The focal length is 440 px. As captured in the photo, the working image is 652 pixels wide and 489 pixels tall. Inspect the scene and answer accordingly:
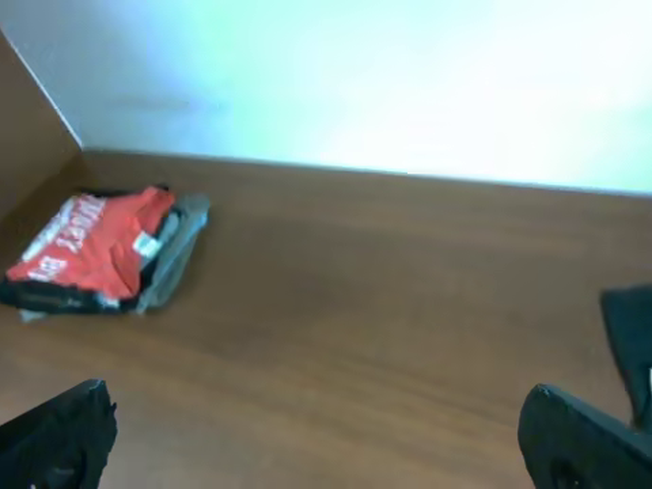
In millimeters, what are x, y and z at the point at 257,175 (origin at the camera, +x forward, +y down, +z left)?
(896, -140, 140)

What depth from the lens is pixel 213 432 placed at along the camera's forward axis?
547 mm

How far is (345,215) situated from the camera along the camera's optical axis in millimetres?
772

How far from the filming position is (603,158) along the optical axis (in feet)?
2.188

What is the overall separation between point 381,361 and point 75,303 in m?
0.467

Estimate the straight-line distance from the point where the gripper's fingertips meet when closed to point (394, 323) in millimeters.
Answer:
527

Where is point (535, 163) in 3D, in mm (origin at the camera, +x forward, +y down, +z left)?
(713, -130, -337)

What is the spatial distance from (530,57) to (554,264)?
0.943 feet

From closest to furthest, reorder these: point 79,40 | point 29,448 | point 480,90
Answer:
point 29,448 < point 480,90 < point 79,40

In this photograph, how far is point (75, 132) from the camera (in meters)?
1.077

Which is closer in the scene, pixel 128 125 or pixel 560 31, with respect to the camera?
pixel 560 31

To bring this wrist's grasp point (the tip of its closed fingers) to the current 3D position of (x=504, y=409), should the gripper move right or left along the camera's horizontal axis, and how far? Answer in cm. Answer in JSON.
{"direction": "right", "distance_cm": 20.6}

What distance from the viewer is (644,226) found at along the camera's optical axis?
0.646 meters

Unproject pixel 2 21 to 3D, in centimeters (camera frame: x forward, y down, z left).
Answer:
(89.1, -46.5, 67.4)

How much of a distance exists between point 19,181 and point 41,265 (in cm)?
41.4

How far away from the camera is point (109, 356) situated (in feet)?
2.143

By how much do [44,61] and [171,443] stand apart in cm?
86.2

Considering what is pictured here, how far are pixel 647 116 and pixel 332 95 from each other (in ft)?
1.504

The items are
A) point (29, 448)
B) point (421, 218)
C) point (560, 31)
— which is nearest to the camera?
point (29, 448)

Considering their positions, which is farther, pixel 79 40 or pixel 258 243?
pixel 79 40

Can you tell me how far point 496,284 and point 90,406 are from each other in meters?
0.609

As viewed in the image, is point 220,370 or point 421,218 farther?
point 421,218

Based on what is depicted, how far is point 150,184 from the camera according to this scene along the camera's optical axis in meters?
0.946

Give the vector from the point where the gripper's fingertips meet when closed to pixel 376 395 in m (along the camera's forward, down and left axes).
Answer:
(0.448, 0.152, -0.065)

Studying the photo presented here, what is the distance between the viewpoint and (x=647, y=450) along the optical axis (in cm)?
6.5

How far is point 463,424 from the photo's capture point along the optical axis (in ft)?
1.653

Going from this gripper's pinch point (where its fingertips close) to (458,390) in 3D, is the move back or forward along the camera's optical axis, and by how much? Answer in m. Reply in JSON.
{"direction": "forward", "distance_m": 0.437}
